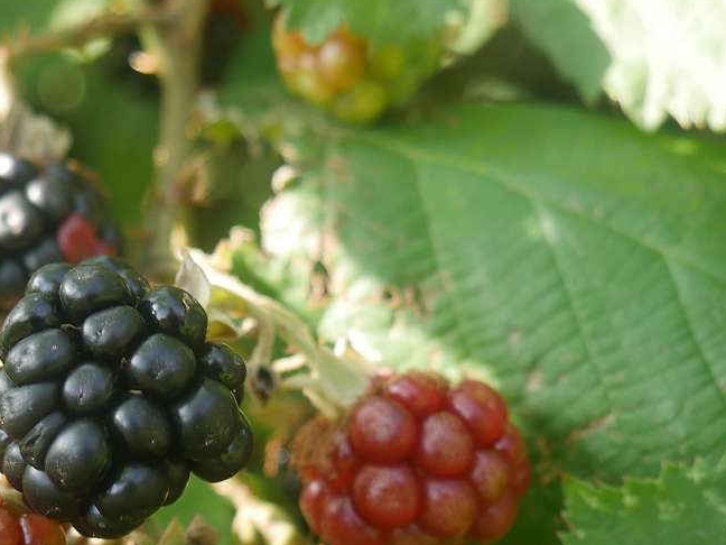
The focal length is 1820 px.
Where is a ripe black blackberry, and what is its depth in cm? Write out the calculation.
Location: (112, 398)
Opposite edges: (56, 264), (157, 508)
Span in the image = √((157 - 56)² + (508 - 264)²) = 264 px
True span ≈ 1.9 cm
Distance from the camera = focal length · true span / span in the image = 1820 · 1.9 / 264 = 13.1 cm
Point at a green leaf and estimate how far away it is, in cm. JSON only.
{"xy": [690, 305], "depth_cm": 15.8}
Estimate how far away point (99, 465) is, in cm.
12.6
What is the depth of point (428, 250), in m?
0.164
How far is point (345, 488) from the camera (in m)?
0.146
